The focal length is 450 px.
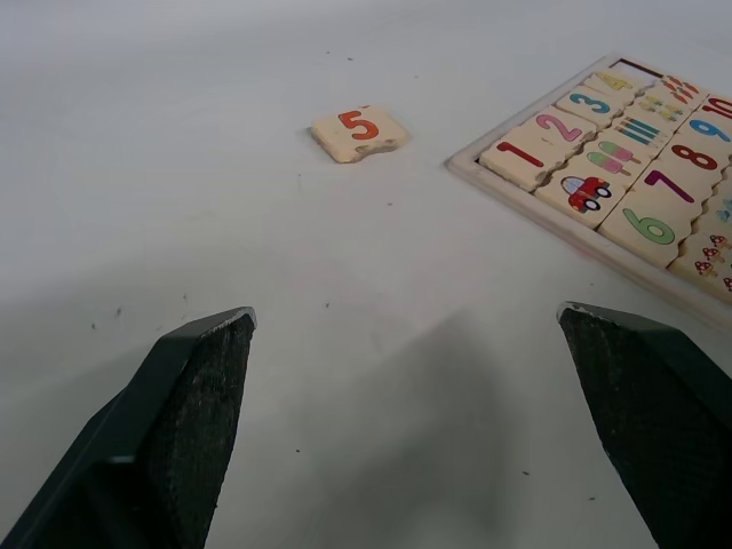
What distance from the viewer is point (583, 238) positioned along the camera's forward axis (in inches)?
6.59

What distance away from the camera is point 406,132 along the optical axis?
0.203 metres

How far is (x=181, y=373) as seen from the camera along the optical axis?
2.64 inches

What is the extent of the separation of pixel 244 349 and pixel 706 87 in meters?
0.336

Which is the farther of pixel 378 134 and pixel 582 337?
pixel 378 134

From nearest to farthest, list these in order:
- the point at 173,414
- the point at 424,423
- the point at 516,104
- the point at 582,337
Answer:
the point at 173,414
the point at 582,337
the point at 424,423
the point at 516,104

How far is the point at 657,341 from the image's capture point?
2.86 inches

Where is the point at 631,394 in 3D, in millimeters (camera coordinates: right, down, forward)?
(45, 21, 76)

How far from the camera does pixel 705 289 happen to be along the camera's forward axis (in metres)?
0.158

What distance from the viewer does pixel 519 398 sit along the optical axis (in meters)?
0.123

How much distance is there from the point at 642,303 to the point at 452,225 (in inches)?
2.77

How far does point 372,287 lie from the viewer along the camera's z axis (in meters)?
0.142

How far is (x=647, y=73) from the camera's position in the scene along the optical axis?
0.284 m

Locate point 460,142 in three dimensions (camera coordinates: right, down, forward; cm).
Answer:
(4.2, -6.0, 20.3)

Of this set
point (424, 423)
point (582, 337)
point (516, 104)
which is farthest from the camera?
point (516, 104)

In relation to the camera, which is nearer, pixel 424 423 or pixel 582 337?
pixel 582 337

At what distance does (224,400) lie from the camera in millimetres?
83

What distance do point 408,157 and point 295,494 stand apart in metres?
0.138

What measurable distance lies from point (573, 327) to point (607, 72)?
243mm

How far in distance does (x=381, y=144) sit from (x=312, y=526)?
5.68 inches

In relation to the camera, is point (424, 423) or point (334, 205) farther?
point (334, 205)

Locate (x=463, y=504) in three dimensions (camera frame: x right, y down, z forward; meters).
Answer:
(0.022, 0.054, 0.104)

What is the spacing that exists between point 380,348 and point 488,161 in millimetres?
102
